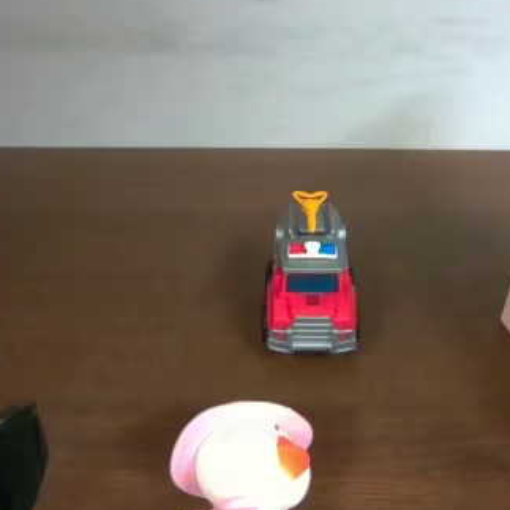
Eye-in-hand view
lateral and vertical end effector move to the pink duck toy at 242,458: 0.8in to the left; 4.5in down
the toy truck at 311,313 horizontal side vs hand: right
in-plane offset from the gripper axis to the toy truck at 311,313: 0.5in to the right; 4.2in down
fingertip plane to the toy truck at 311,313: 8.0in
